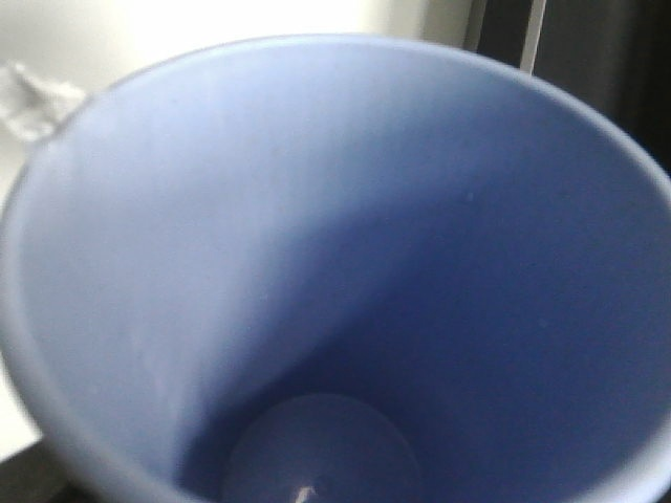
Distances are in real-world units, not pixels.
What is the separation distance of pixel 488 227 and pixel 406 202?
0.061ft

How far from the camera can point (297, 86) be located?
98 millimetres

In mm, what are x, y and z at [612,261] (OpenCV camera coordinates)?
(38, 3, 71)

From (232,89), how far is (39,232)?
4.4cm

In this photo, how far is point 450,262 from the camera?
10.3cm

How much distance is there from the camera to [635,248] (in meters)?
0.066

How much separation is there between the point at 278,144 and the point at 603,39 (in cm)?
24.5

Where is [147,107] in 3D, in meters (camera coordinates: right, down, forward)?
(-0.030, -0.022, 0.085)

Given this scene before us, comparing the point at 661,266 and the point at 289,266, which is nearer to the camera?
the point at 661,266

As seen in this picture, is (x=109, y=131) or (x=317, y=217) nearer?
(x=109, y=131)

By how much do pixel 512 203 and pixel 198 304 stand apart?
6.4 cm

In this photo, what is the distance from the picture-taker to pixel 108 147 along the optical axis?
0.080 m

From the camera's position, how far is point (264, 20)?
0.310 meters

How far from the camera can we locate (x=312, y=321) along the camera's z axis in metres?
0.127

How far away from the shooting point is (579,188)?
78 mm

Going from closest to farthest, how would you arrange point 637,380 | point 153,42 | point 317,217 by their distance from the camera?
point 637,380, point 317,217, point 153,42

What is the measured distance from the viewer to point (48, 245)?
65 mm

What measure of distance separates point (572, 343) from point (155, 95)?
0.076 meters

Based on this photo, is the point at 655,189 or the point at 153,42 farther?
the point at 153,42

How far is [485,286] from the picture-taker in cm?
9.7

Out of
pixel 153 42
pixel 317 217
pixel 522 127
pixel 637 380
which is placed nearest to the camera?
pixel 637 380

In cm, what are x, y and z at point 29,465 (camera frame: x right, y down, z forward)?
(-3.5, 2.6, 6.0)
